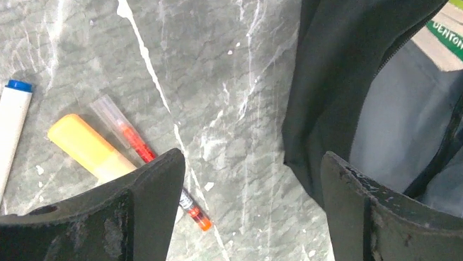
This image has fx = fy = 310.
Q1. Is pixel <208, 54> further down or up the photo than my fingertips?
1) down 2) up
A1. 2) up

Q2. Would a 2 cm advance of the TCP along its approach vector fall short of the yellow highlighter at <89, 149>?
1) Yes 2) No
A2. 1) Yes

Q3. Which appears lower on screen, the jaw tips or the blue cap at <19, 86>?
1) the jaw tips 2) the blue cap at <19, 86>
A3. 1) the jaw tips

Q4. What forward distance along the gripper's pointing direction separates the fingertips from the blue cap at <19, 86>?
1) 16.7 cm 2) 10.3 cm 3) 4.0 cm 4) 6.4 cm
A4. 4) 6.4 cm

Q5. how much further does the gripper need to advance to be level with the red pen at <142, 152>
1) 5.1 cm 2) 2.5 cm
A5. 1) 5.1 cm

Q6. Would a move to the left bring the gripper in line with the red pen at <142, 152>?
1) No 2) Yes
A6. 2) Yes

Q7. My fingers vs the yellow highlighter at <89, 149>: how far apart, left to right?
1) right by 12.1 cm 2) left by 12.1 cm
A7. 2) left by 12.1 cm

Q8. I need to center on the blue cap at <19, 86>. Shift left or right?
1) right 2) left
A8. 2) left

